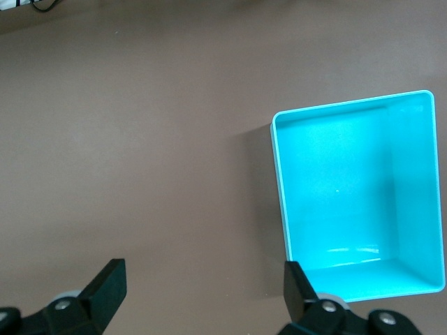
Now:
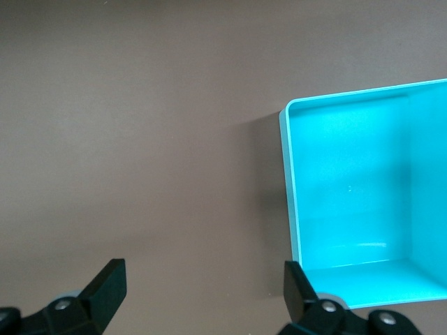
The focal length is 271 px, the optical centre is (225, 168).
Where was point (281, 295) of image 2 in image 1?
[280, 295]
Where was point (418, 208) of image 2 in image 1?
[402, 210]
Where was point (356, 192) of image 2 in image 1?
[344, 196]
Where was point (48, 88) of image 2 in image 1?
[65, 106]
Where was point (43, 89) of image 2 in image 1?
[60, 108]
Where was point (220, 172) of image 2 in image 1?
[218, 179]
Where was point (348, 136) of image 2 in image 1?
[334, 144]
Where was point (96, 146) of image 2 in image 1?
[106, 157]
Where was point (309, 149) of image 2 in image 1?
[299, 157]
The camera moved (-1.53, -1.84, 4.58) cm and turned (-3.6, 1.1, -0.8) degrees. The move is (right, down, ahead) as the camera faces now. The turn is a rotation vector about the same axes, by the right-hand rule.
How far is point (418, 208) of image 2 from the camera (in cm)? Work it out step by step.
In image 1: (402, 210)
Lens distortion: small
Corrected for the turn = (402, 210) rotated by (3.6, -1.1, 0.8) degrees = (393, 195)
Shift in x = 393 - 418 = -25 px
Pixels from centre = 393 - 225 = 168 px
Depth = (focal length × move right - pixels from centre × move ahead) / shift = (271 × (-1.53) - 168 × 4.58) / (-25) = (-414.63 - 769.44) / (-25) = -1184.07 / (-25) = 47.4 cm
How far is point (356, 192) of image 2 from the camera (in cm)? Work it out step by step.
In image 1: (344, 196)
Lens distortion: small
Corrected for the turn = (344, 196) rotated by (3.6, -1.1, 0.8) degrees = (337, 180)
Shift in x = 337 - 356 = -19 px
Pixels from centre = 337 - 225 = 112 px
Depth = (focal length × move right - pixels from centre × move ahead) / shift = (271 × (-1.53) - 112 × 4.58) / (-19) = (-414.63 - 512.96) / (-19) = -927.59 / (-19) = 48.8 cm
